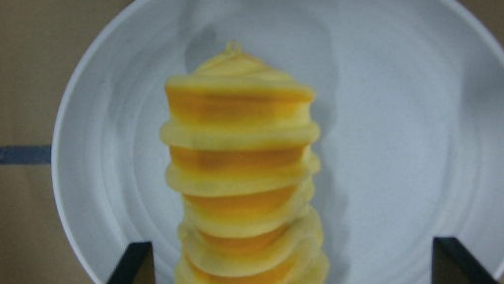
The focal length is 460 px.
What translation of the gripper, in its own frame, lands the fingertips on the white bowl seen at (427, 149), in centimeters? 7 cm right; 2 cm up; 5 cm forward.
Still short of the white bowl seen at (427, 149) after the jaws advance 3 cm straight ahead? Yes.
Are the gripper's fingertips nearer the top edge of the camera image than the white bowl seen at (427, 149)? No.
